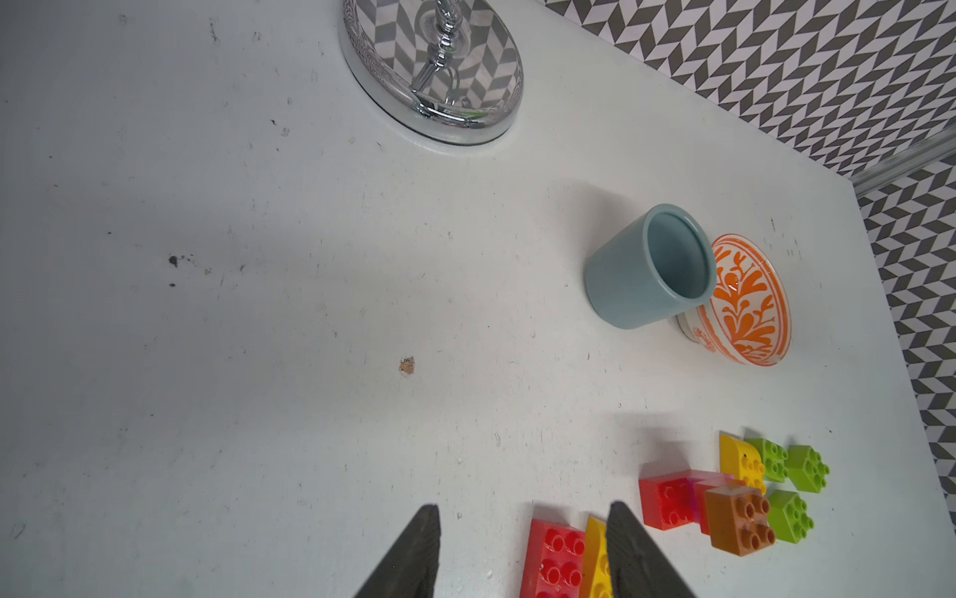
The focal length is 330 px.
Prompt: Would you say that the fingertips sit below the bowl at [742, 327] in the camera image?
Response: yes

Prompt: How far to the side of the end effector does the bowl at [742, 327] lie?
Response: right by 0.236 metres

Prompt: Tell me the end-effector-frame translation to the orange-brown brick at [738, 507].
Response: right by 0.145 metres; down by 0.104 metres; forward by 0.077 metres

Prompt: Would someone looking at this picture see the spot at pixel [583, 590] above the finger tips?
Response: no

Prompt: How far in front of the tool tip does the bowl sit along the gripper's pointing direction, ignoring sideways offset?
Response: 0.239 metres

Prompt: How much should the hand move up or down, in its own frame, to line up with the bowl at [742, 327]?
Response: down by 0.068 metres

